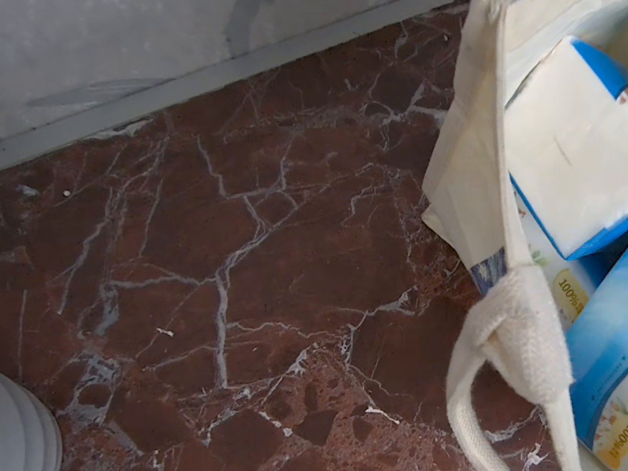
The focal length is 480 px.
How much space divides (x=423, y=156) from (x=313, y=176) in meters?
0.095

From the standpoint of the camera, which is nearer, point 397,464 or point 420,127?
point 397,464

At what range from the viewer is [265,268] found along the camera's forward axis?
1.302ft

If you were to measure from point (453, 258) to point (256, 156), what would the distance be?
0.586ft

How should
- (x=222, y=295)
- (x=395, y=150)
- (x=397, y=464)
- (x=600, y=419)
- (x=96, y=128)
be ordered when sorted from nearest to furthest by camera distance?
(x=600, y=419) → (x=397, y=464) → (x=222, y=295) → (x=395, y=150) → (x=96, y=128)

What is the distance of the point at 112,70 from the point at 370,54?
205 mm

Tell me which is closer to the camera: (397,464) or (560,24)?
(560,24)

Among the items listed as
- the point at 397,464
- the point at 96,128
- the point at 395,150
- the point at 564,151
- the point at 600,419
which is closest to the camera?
the point at 600,419

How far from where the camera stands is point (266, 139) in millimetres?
432

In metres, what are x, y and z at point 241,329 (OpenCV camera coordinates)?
(-0.050, 0.068, 0.383)

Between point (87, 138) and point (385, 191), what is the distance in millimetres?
230

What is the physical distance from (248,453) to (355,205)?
0.642 ft

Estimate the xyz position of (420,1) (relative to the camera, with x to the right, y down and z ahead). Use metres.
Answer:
(0.105, -0.206, 0.477)

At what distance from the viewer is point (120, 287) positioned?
1.311 ft

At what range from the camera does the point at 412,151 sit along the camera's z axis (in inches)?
16.66

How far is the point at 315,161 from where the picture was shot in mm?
424

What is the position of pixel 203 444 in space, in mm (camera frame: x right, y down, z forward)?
(-75, 140, 358)

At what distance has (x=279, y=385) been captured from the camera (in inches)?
14.46

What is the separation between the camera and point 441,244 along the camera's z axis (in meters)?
0.393

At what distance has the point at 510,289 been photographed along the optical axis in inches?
5.16

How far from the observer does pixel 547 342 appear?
12.6 cm

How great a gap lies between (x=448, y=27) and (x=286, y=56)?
0.150 m

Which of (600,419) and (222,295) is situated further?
(222,295)
